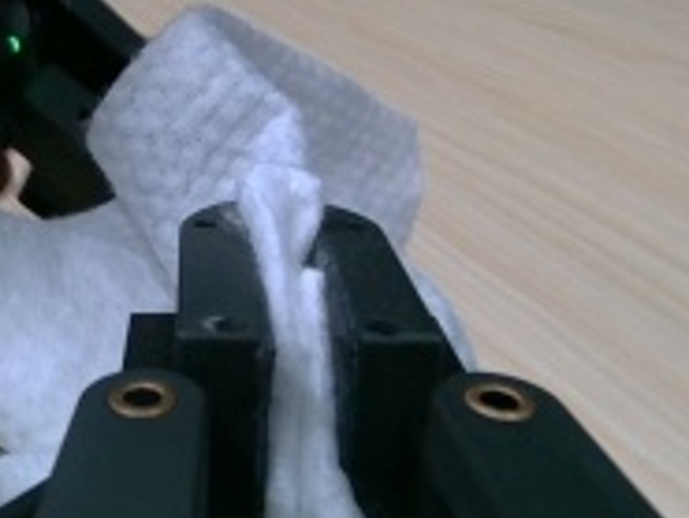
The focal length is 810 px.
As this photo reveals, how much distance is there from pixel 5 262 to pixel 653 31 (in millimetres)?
424

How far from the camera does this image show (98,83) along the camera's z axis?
0.492 feet

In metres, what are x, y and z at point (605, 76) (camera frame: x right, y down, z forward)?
(0.125, -0.090, 0.422)

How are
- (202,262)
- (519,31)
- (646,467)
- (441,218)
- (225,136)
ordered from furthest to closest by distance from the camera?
(519,31) > (441,218) > (646,467) > (225,136) > (202,262)

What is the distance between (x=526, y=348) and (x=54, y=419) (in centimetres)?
21.7

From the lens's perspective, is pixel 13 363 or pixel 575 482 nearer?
pixel 575 482

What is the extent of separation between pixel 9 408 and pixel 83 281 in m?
0.02

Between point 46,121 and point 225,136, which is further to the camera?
point 46,121

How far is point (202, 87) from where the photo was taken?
11.2 cm

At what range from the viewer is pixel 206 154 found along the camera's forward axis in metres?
0.11

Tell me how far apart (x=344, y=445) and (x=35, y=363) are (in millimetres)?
42

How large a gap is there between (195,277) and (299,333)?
0.047 ft

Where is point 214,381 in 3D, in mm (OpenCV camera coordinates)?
(-12, 11, 75)

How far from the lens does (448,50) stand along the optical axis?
444 mm

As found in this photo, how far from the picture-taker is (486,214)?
34.3cm

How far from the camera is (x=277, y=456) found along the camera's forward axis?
8.3 centimetres

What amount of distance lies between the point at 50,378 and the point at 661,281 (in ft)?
0.87

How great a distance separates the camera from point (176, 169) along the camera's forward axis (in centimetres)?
11.5

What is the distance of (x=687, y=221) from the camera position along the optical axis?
342mm

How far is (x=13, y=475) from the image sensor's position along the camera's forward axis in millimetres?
92

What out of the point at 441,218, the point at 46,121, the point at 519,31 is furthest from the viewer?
the point at 519,31

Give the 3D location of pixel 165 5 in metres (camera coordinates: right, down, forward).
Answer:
(-0.113, -0.161, 0.495)

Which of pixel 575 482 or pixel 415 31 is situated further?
pixel 415 31
